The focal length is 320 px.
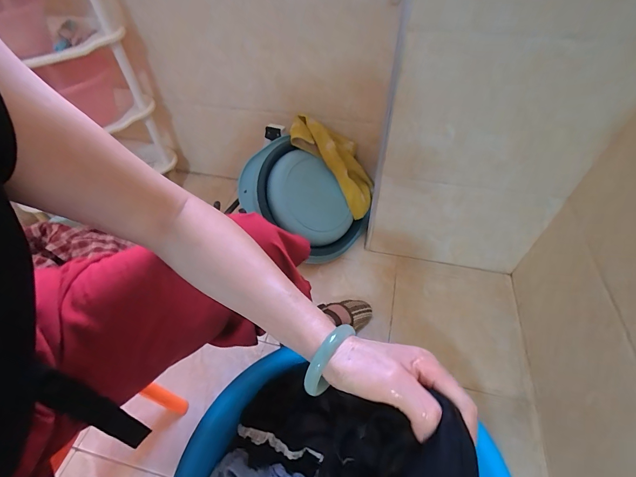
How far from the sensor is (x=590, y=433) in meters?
0.54

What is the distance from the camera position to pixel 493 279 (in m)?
0.89

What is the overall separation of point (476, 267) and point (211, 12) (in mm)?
1019

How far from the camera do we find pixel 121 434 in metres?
0.46

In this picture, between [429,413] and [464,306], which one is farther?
[464,306]

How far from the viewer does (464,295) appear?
2.848 feet

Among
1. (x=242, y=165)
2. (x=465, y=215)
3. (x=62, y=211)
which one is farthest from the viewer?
(x=242, y=165)

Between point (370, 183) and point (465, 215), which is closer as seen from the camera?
point (465, 215)

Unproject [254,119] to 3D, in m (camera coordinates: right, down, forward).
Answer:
(-0.201, -0.377, 1.002)

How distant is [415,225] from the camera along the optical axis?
0.87 m

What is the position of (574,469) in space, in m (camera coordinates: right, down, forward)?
(0.446, 0.402, 0.550)

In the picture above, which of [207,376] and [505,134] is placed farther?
[207,376]

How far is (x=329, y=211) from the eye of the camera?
2.968 feet

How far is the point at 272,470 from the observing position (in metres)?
0.52

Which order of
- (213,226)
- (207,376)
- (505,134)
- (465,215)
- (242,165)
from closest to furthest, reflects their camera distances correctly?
(213,226) < (505,134) < (207,376) < (465,215) < (242,165)

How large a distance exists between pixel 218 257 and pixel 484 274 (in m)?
0.84

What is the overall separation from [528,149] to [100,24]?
1028 millimetres

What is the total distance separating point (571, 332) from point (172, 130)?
1.19 metres

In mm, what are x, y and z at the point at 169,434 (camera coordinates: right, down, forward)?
(-312, 411, 665)

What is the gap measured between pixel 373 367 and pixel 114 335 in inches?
11.97

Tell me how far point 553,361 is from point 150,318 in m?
0.74

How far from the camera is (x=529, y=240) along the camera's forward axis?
82.3cm

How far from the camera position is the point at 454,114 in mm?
657
